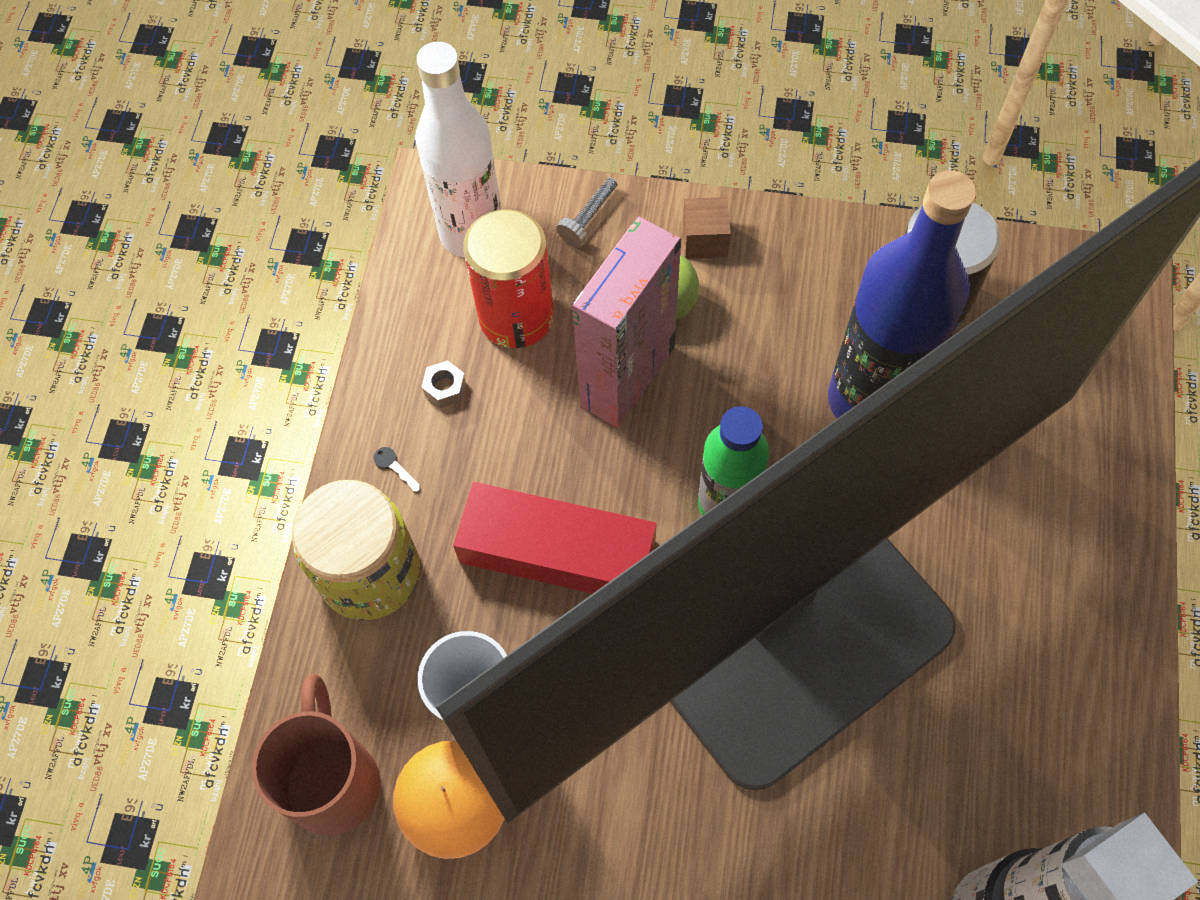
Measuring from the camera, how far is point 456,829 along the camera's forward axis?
909 millimetres

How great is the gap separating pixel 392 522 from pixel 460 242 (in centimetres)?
30.6

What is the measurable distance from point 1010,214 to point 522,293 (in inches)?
48.02

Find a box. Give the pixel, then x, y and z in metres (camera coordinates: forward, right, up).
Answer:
[627, 320], at (0.962, 0.020, 0.095)

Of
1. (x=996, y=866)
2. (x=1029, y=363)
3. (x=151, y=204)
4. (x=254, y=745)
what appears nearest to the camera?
(x=1029, y=363)

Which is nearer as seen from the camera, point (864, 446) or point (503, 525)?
point (864, 446)

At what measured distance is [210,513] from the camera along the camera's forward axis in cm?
185.4

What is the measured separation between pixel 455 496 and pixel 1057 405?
0.479 m

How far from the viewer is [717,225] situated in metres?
1.139

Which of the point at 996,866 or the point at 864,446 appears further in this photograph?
the point at 996,866

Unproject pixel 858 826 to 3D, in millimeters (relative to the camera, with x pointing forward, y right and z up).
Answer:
(970, 192, -279)

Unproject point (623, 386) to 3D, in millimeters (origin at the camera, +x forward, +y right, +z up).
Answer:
(1048, 19, 51)

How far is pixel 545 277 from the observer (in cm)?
106.7

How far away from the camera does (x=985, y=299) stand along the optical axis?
3.763 feet

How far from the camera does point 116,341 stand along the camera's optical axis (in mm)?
1970

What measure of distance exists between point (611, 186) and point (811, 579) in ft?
1.503

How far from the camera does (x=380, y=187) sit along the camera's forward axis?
207.2 centimetres

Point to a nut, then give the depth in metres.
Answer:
(440,374), 1.119 metres

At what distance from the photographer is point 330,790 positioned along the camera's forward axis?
3.232ft
